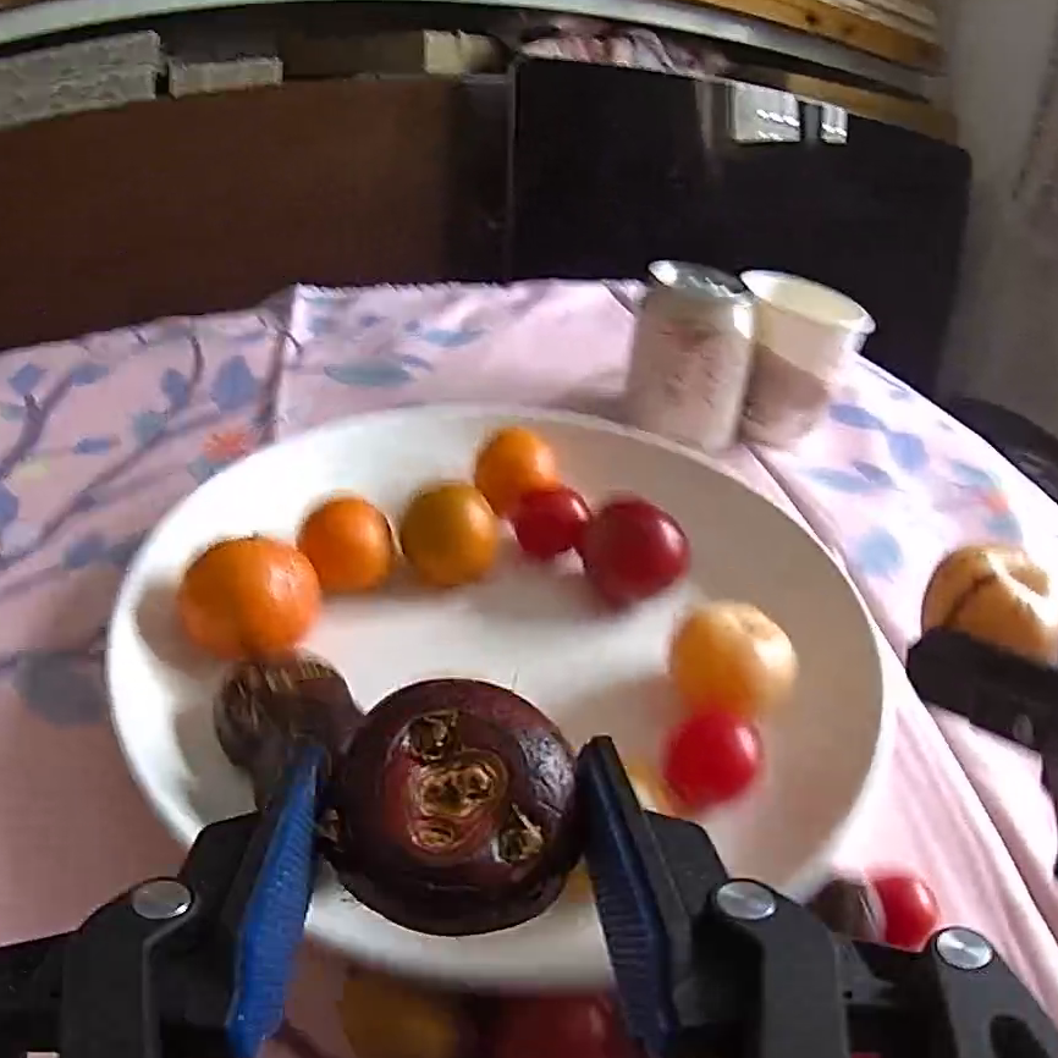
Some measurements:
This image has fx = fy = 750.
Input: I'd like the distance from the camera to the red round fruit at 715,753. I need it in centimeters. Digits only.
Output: 19.8
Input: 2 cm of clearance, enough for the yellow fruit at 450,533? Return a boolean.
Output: False
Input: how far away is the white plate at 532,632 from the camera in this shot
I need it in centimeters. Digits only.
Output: 26.8
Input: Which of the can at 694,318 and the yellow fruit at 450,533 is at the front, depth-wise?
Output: yellow fruit
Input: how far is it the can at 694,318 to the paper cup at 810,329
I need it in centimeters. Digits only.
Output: 6.6
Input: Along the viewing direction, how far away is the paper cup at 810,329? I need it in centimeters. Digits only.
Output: 33.9
